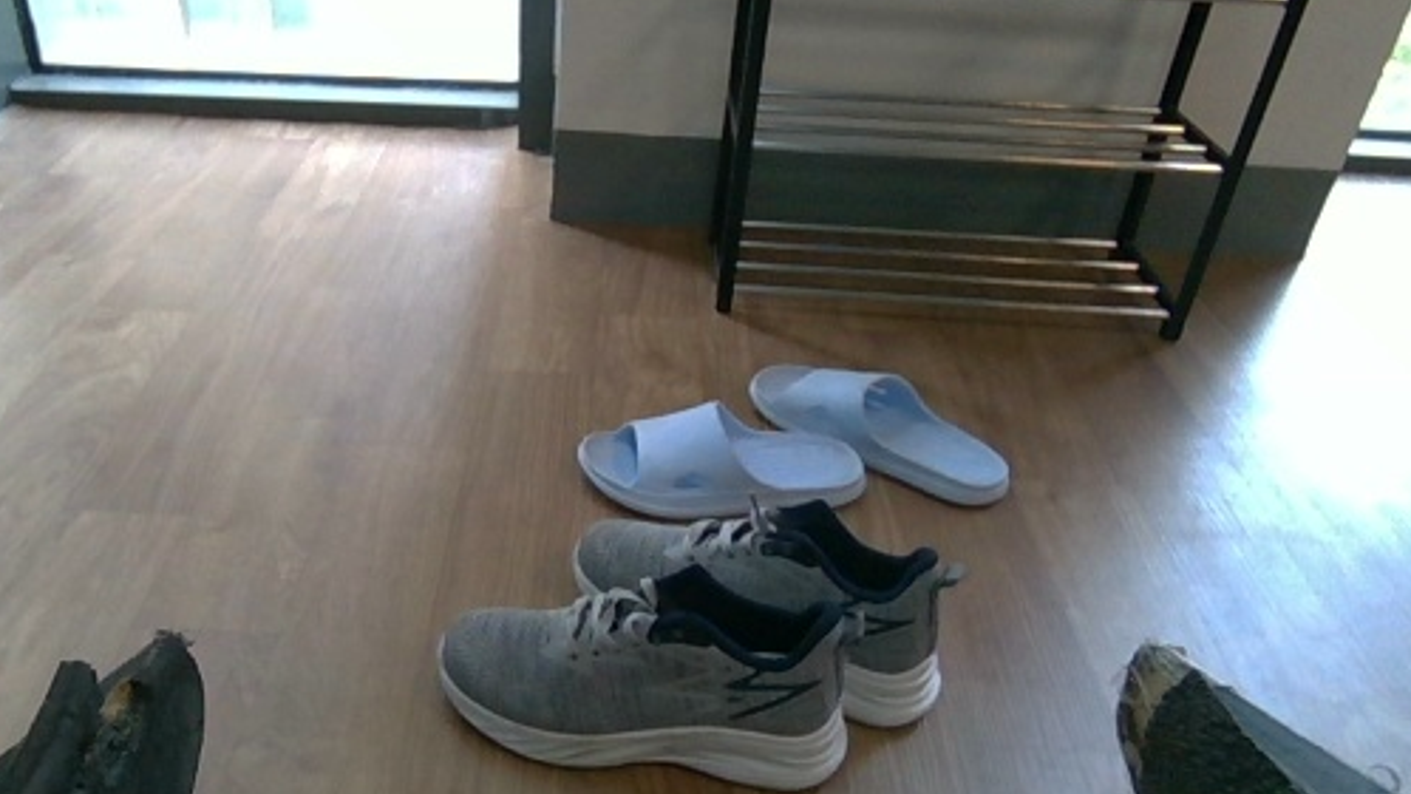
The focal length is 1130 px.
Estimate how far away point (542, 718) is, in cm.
69.5
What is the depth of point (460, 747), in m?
0.720
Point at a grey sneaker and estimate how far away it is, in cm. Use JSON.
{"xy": [667, 673], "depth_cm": 66.9}
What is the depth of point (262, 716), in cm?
74.0
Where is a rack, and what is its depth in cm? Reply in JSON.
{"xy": [1137, 143], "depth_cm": 122.7}
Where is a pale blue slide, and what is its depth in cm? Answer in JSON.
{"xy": [874, 412], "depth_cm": 98.7}
